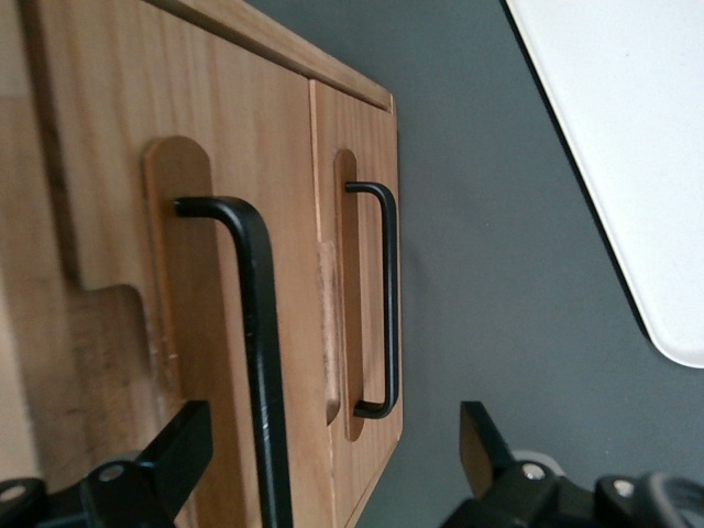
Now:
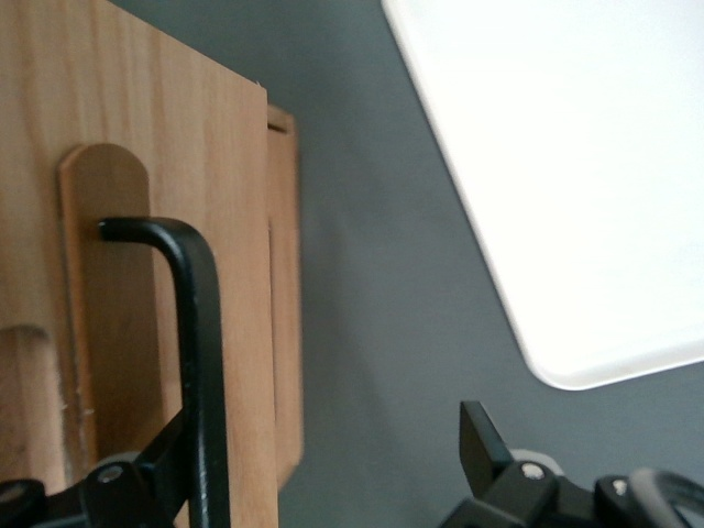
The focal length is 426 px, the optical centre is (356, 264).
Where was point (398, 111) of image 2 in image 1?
[509, 81]
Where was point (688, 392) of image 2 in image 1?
out of view
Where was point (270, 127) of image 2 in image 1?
[378, 105]
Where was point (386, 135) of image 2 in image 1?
[496, 107]
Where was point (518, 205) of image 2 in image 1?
[644, 173]
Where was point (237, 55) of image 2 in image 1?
[335, 35]
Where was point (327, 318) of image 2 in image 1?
[431, 296]
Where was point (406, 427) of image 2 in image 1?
[515, 404]
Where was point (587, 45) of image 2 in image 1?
out of view
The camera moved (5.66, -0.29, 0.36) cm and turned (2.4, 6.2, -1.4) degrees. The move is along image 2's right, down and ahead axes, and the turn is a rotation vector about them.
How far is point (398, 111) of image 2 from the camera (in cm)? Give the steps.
Match in image 1: (509, 81)
Lens distortion: small
Corrected for the turn = (509, 81) rotated by (-2.4, -6.2, 1.4) degrees = (461, 110)
Parallax in x = 461 − 398 = 63 px
Pixels from centre = 461 − 356 = 105 px
Depth = (focal length × move right − pixels from centre × move ahead) / parallax = (426 × 5.66 − 105 × 0.36) / 63 = (2411.16 − 37.8) / 63 = 2373.36 / 63 = 37.7 cm
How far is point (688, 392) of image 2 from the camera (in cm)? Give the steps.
Match in image 1: out of view, so can't triangulate
Depth ≈ 33.5 cm
